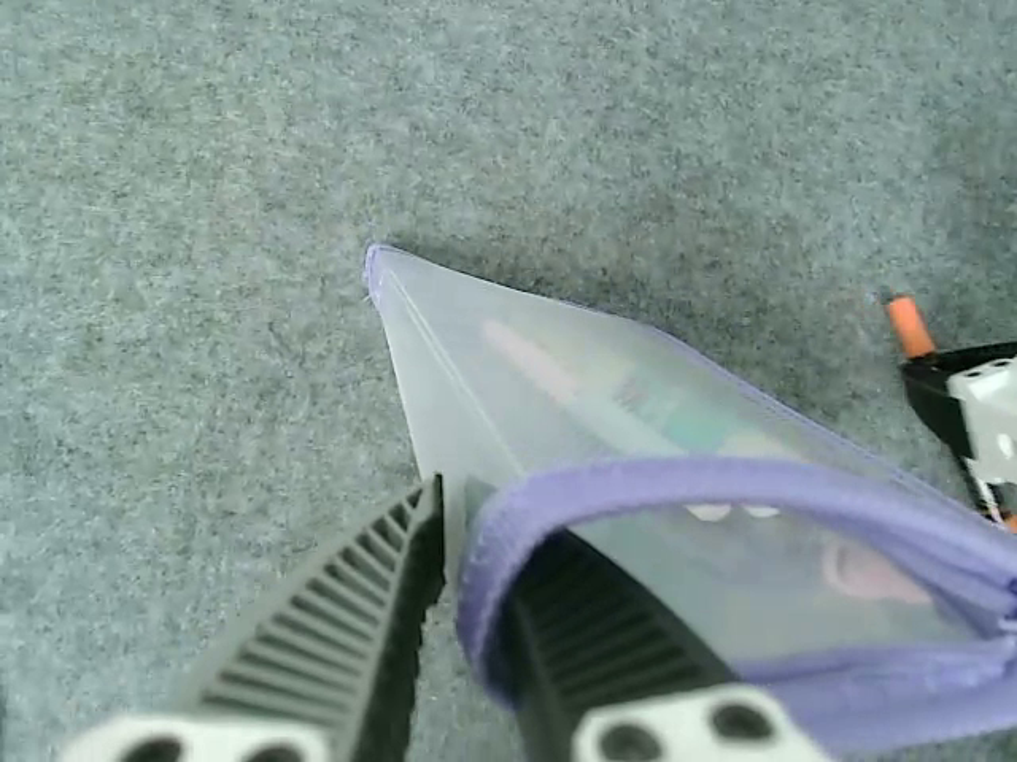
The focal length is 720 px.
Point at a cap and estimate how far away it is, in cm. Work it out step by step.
Position in the image: (909, 326)
Endpoints: (896, 296), (922, 357)
Size in pixels = √((922 - 896)² + (357 - 296)²) = 66 px
Actual size ≈ 3.0 cm
Depth = focal length × actual size / size in pixels = 720 × 3.0 / 66 = 32.7 cm
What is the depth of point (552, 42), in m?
0.324
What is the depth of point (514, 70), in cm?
32.0
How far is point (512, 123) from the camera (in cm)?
31.8
